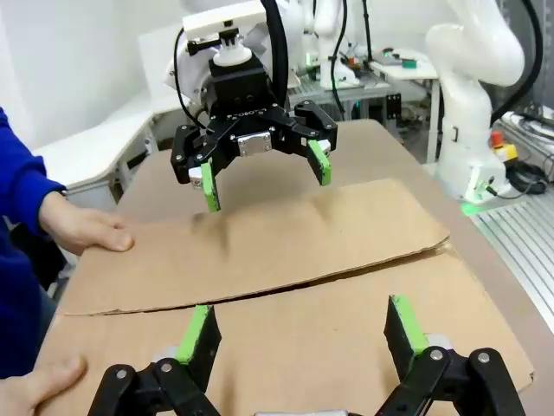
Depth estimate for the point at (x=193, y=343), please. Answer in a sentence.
The point at (x=193, y=343) appears at a camera distance of 10.9 centimeters.
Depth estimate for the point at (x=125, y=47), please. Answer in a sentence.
The point at (x=125, y=47) appears at a camera distance of 228.3 centimeters.
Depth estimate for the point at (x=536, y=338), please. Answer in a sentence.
The point at (x=536, y=338) appears at a camera distance of 23.2 centimeters.
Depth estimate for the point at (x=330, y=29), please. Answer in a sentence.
The point at (x=330, y=29) appears at a camera distance of 143.2 centimeters.
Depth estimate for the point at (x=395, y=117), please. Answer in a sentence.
The point at (x=395, y=117) appears at a camera distance of 161.3 centimeters.
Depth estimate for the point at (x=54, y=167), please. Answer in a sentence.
The point at (x=54, y=167) appears at a camera distance of 89.1 centimeters.
